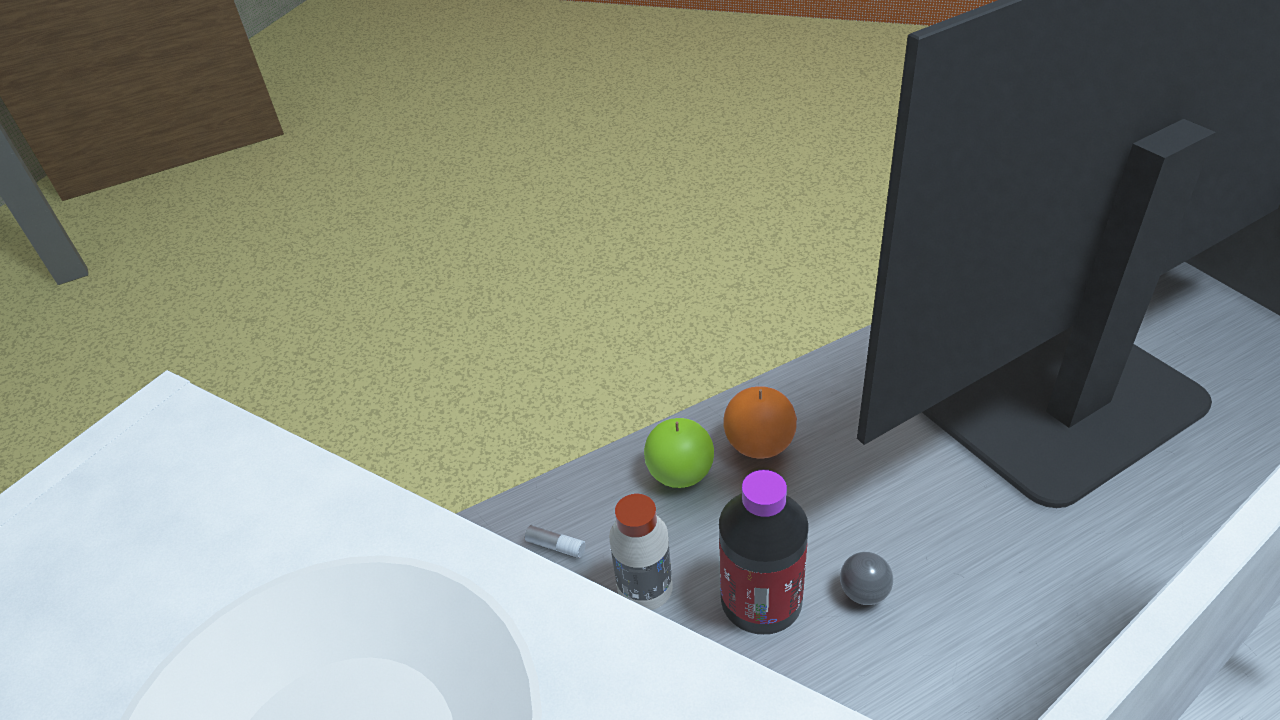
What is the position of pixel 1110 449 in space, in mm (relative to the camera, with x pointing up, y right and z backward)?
(-77, 403, -787)

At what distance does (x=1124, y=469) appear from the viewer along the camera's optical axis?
2.555ft

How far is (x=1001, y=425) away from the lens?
0.816m

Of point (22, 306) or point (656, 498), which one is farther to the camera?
point (22, 306)

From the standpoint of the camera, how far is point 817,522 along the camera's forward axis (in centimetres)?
76.6

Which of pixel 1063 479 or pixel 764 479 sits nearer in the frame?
pixel 764 479

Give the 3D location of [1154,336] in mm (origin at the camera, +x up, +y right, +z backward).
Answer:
(23, 504, -898)

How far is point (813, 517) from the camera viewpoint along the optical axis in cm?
77.0

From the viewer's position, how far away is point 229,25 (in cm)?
304.3

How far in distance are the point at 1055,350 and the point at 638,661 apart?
692mm

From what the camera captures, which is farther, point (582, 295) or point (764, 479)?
point (582, 295)

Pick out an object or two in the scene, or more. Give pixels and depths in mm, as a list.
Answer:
- ball [866, 578]: 682 mm
- bottle [762, 555]: 630 mm

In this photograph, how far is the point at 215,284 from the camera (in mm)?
2689

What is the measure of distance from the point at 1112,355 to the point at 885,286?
0.310 metres

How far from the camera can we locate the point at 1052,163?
1.978 ft

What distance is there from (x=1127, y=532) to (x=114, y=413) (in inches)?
28.24

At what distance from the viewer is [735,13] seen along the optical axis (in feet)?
12.556

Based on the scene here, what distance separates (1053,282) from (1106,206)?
0.065 metres
